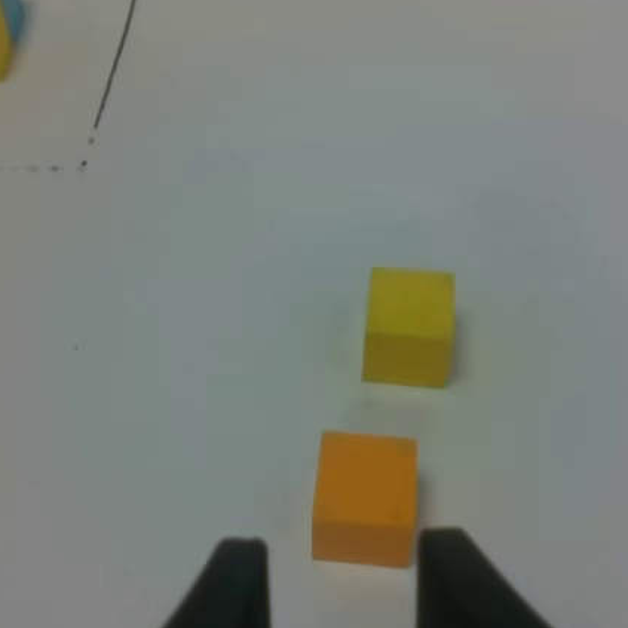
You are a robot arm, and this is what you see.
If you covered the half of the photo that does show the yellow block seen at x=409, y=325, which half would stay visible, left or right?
Left
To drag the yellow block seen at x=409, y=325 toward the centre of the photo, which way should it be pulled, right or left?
Left
